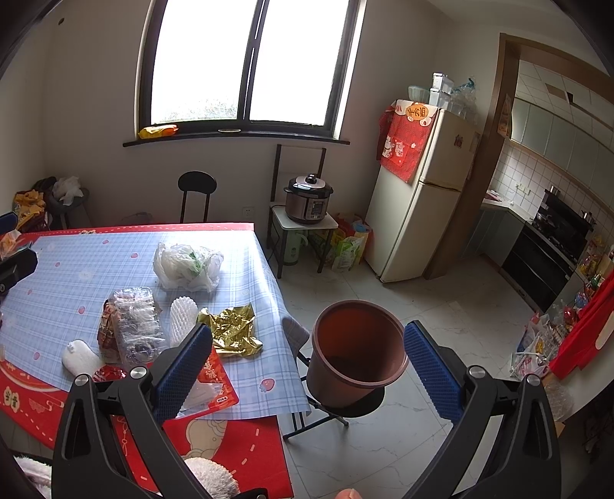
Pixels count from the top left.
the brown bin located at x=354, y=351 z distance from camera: 71 centimeters
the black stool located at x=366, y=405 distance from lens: 64 centimeters
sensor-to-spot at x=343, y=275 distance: 184 centimeters
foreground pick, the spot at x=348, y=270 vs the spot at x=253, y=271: the spot at x=253, y=271
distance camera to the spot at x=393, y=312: 160 centimeters
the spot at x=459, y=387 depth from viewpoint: 6 centimeters
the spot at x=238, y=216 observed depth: 172 centimeters
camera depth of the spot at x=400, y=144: 143 centimeters
